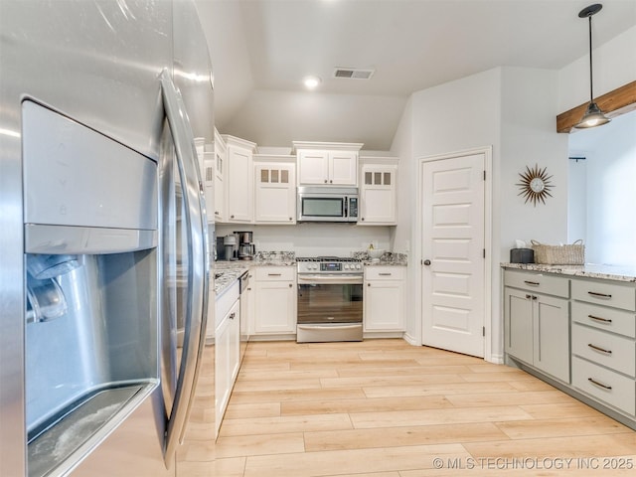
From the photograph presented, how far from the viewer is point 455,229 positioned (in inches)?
125

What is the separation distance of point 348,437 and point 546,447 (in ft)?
3.70

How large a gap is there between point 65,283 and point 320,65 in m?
3.15

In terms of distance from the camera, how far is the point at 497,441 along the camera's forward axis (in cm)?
180

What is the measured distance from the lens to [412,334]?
136 inches

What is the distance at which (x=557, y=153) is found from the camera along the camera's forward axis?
3.01 metres

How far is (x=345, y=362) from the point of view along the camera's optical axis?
2938 millimetres

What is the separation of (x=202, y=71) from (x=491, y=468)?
7.29 feet

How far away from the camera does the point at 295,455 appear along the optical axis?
168cm

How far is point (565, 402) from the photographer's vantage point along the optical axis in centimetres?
222

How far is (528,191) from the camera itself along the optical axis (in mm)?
2980

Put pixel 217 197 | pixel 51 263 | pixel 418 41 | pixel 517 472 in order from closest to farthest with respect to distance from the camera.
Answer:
pixel 51 263 < pixel 517 472 < pixel 418 41 < pixel 217 197

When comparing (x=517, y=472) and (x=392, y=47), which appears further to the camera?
(x=392, y=47)

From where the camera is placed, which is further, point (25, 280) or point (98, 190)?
point (98, 190)

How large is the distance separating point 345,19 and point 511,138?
1.90 m

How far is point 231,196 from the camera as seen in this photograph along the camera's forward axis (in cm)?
361

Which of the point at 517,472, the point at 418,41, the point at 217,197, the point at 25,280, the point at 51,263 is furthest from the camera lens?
the point at 217,197

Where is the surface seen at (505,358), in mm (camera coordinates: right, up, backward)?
(1779, -1137, -2898)

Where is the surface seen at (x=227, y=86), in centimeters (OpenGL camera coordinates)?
(-93, 154, -311)

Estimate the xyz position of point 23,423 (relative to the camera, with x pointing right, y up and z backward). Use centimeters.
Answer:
(-30, -19, -31)

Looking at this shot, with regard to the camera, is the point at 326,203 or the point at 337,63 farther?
the point at 326,203

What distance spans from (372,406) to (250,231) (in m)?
2.69

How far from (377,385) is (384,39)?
9.58 ft
